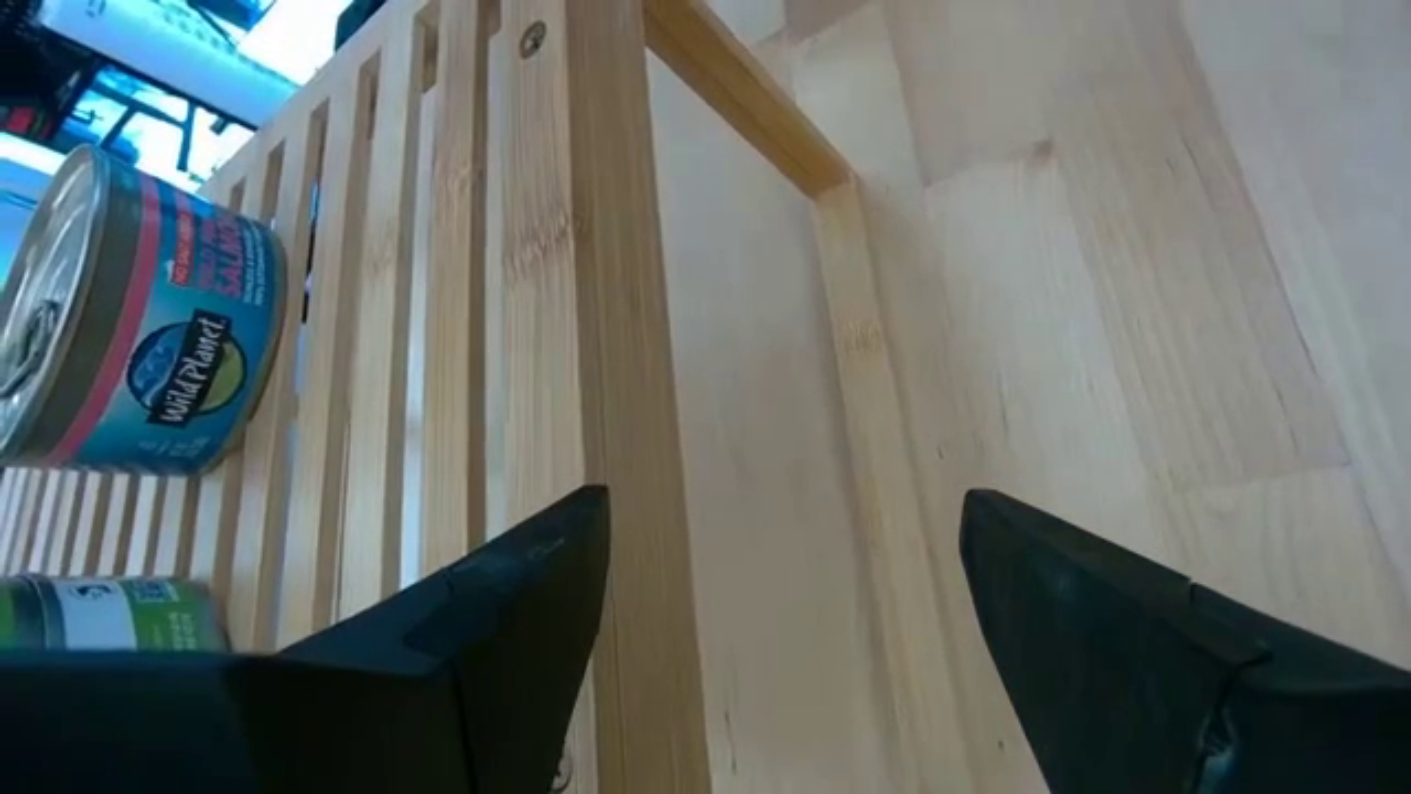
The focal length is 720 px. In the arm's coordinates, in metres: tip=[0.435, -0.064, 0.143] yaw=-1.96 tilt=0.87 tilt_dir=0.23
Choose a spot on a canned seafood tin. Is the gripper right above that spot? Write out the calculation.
Canned seafood tin: at (144, 285)
Where the gripper would land: (1015, 584)
Offset right in the picture ~ -0.143 m
Offset up in the picture ~ 0.064 m
Picture right, in the arm's axes = (cos(yaw), sin(yaw)) = (cos(-1.96), sin(-1.96)) = (-0.379, -0.925)
Picture up, in the arm's axes = (-sin(yaw), cos(yaw)) = (0.925, -0.379)
Move = offset right * picture right + offset up * picture up = -0.143 * (-0.379, -0.925) + 0.064 * (0.925, -0.379) = (0.113, 0.108) m
Target = tip + move = (0.435, -0.064) + (0.113, 0.108) = (0.548, 0.044) m
Distance to move = sqrt(0.113**2 + 0.108**2) = 0.156 m
Lined up (within 0.02 m)? 0.156 >= 0.02, so no
